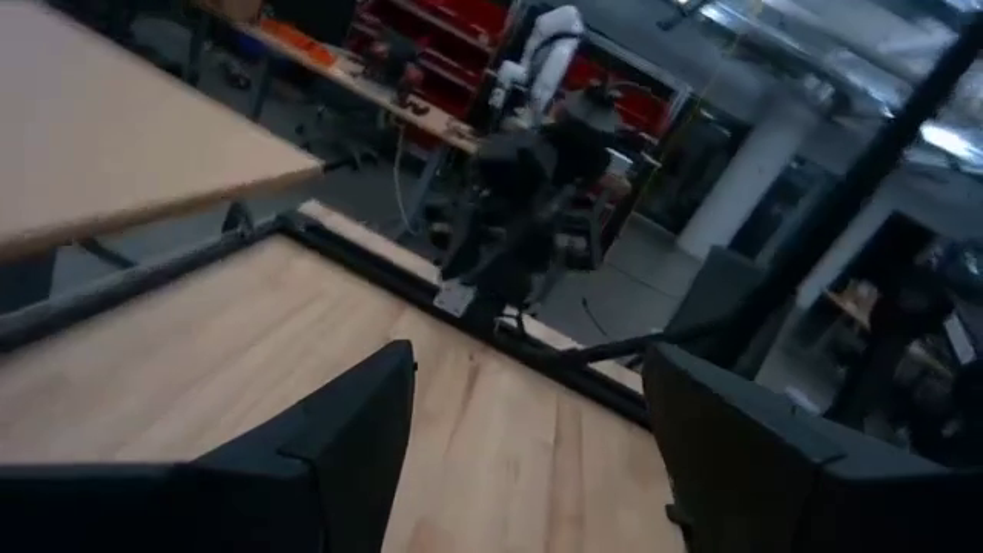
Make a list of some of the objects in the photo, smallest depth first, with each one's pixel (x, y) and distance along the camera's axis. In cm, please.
- wooden workbench: [501, 456], 62.2 cm
- wooden workbench: [95, 139], 72.2 cm
- orange object: [286, 33], 281.1 cm
- wooden workbench: [436, 122], 296.8 cm
- red power drill: [392, 60], 301.1 cm
- white column: [787, 123], 469.2 cm

